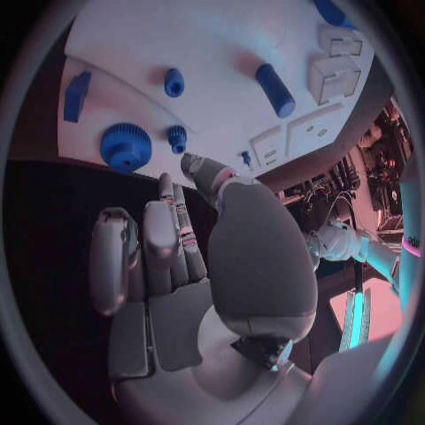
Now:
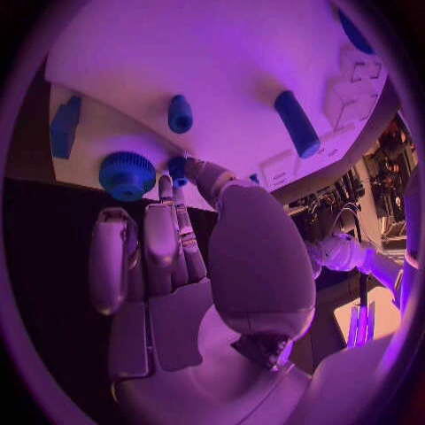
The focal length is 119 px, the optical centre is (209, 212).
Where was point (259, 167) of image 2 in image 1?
[250, 144]
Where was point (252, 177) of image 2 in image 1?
[244, 154]
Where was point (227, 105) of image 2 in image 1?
[213, 78]
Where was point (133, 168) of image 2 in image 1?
[132, 138]
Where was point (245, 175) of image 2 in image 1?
[237, 152]
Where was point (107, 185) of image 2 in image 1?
[107, 156]
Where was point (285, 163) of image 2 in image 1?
[275, 140]
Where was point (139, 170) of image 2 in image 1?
[137, 140]
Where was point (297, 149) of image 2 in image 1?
[275, 109]
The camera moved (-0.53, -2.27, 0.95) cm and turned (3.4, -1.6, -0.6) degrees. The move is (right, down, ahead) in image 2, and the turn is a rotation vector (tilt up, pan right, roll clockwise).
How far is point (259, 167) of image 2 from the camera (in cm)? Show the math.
Match in image 1: (250, 144)
Lens distortion: too large to triangulate
Depth ~ 16.8 cm
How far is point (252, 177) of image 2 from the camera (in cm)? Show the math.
Match in image 1: (244, 154)
Lens distortion: too large to triangulate
Depth ~ 18.6 cm
